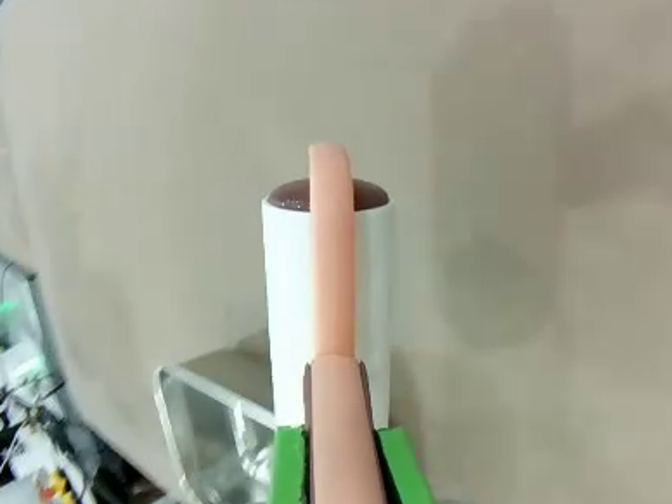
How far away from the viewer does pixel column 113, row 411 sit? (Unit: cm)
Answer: 74.1 centimetres
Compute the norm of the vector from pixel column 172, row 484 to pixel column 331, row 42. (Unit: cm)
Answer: 55.0 centimetres
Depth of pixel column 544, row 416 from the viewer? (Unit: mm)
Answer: 258 millimetres
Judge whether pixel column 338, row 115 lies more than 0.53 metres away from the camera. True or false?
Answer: false
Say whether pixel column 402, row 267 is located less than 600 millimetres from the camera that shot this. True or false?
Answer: true
